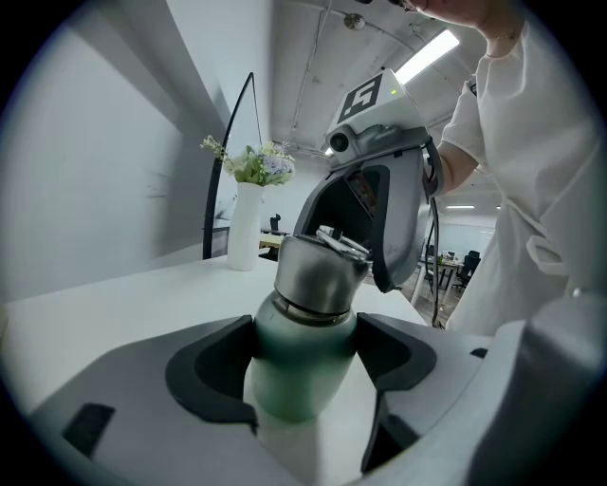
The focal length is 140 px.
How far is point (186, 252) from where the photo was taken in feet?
2.731

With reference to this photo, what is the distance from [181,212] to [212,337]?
1.023 metres

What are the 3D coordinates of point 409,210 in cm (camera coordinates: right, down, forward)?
(5.4, -1.7, 6.3)

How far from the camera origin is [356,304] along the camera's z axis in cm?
31.2

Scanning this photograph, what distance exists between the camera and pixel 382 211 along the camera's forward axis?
0.244ft

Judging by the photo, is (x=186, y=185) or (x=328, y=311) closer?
(x=328, y=311)

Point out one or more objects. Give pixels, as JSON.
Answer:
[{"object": "green bottle", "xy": [301, 384]}]

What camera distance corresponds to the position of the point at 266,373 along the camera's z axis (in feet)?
0.247

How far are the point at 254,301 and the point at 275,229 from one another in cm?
390.8

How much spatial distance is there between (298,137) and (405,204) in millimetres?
4442

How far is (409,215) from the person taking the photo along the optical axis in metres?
0.062

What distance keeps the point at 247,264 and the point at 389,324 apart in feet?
1.267

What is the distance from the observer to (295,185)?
4508 millimetres

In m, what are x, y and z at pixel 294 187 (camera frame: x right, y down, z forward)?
(-0.310, -1.841, 4.510)

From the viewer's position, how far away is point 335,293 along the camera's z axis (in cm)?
7.3

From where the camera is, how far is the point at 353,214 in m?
0.150

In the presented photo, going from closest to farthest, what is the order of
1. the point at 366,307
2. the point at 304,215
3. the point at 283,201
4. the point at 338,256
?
the point at 338,256
the point at 304,215
the point at 366,307
the point at 283,201

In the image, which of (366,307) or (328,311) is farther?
(366,307)
